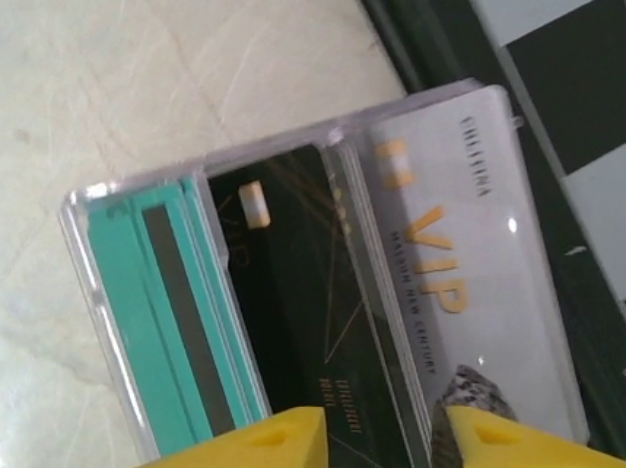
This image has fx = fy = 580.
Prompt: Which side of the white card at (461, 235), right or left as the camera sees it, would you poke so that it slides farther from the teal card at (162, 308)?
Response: left

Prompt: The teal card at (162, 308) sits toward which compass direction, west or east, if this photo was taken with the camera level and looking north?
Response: west

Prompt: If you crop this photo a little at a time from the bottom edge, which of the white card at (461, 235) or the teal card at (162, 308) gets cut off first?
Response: the teal card

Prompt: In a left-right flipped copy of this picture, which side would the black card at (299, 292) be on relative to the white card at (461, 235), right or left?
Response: right

